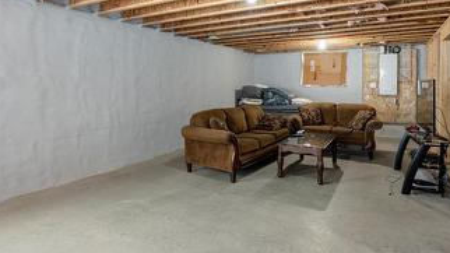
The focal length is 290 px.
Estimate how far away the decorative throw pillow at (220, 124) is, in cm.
425.0
